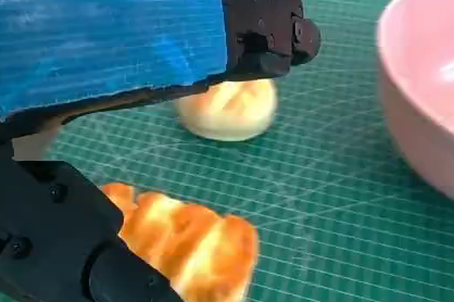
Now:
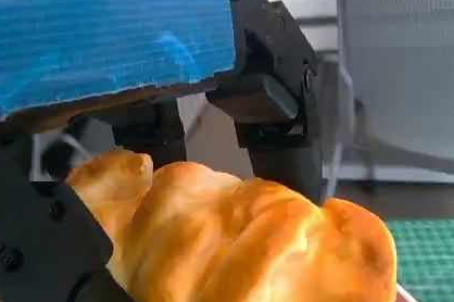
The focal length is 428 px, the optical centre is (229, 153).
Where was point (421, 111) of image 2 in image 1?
out of view
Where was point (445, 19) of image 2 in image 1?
out of view
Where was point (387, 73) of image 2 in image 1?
out of view
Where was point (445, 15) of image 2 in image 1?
out of view
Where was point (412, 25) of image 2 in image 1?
out of view
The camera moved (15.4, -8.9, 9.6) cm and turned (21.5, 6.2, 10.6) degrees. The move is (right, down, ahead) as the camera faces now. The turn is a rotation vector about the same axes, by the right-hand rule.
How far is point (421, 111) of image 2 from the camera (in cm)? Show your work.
Match in image 1: out of view, so can't triangulate
Depth by eye ≈ 88.0 cm
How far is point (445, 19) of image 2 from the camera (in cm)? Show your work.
Match in image 1: out of view, so can't triangulate
Depth by eye ≈ 76.3 cm
